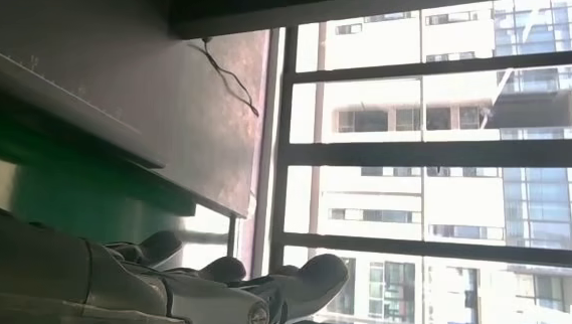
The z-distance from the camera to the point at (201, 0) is 38.7 centimeters.
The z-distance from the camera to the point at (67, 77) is 26.6 centimeters.
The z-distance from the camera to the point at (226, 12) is 37.9 centimeters.
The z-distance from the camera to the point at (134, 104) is 33.9 centimeters.
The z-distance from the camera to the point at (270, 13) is 37.3 centimeters.
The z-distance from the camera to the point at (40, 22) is 24.2 centimeters.
